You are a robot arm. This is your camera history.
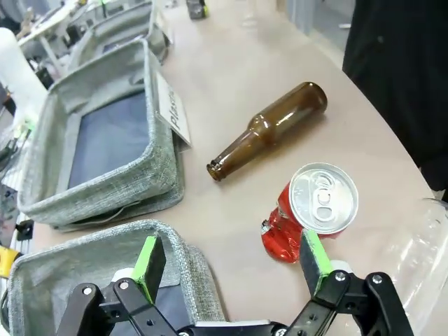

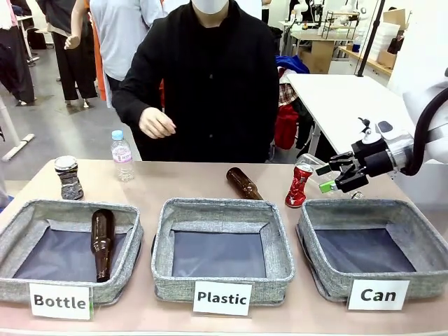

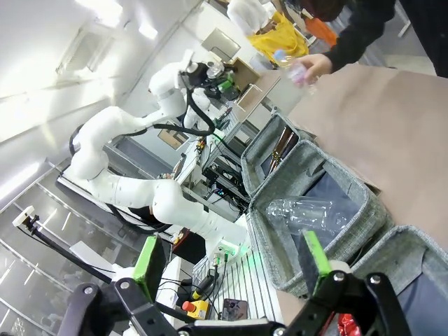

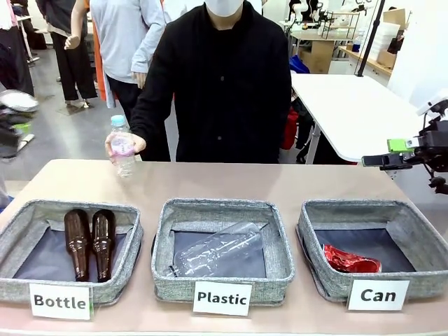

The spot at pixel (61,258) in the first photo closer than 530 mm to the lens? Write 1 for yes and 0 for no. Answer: 1
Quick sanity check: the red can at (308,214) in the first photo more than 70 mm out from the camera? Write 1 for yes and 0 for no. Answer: 1
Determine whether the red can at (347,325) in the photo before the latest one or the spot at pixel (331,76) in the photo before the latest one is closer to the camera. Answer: The red can at (347,325) in the photo before the latest one is the nearer one.
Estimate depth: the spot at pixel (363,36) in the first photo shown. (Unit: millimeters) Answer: The camera is 369 mm from the spot at pixel (363,36) in the first photo shown.
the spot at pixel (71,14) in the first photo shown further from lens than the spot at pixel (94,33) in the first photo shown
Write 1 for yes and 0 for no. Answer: 1
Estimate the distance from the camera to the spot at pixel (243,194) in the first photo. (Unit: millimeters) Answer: 313 mm from the camera.
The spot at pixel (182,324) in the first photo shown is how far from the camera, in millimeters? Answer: Estimated at 227 mm.
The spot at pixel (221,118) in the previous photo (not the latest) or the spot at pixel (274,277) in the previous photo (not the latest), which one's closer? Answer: Closer: the spot at pixel (274,277) in the previous photo (not the latest)
